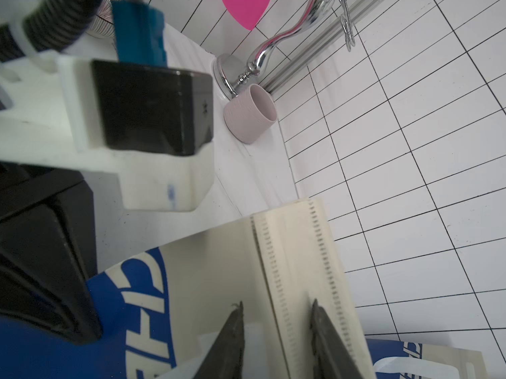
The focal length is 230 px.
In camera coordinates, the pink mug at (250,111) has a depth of 47.5 cm.
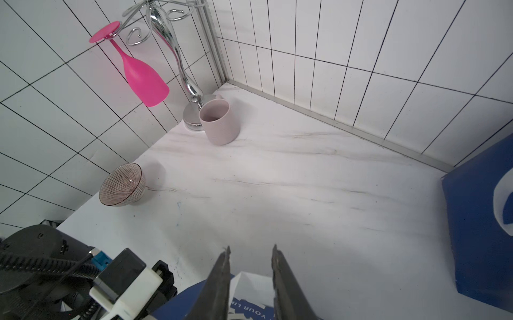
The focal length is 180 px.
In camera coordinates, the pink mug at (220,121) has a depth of 46.9 cm.
